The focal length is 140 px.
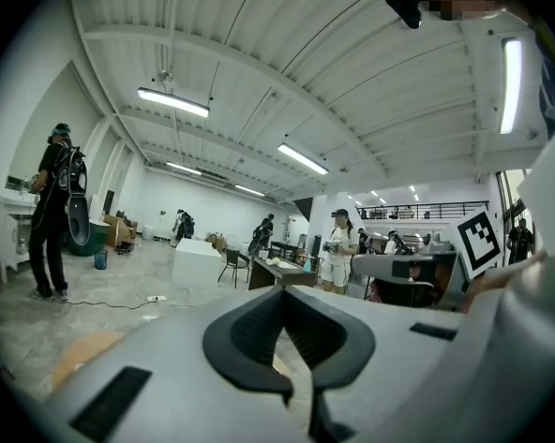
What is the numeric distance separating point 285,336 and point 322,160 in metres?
3.233

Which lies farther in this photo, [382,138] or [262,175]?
[262,175]

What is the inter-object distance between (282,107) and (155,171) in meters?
4.610

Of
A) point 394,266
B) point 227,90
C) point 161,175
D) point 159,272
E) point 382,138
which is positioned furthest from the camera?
point 161,175

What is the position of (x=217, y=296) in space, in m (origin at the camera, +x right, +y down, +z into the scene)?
(-0.922, 1.145, 1.941)

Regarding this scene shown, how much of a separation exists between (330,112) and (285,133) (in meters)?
0.947

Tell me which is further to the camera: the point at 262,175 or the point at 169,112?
the point at 262,175

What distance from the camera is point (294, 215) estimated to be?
482.1 centimetres

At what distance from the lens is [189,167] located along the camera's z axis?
4.031 metres

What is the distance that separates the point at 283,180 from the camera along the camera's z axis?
4.481 metres

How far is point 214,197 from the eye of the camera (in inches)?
185.12

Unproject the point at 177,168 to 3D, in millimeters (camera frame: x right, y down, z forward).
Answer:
(-3327, -1757, 4012)

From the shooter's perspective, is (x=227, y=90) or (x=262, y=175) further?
(x=262, y=175)

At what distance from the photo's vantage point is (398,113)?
121.6 centimetres

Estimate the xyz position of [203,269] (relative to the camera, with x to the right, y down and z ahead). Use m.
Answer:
(-1.201, 0.784, 2.126)

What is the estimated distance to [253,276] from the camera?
1928mm

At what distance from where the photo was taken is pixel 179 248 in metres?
2.063

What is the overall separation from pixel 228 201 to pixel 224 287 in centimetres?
323.8

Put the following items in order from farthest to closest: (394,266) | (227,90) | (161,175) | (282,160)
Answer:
(161,175), (282,160), (227,90), (394,266)

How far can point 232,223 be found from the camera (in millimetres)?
4939

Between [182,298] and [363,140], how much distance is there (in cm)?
366.3

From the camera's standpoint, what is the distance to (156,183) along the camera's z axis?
379.4cm

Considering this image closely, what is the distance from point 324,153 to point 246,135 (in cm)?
162.7
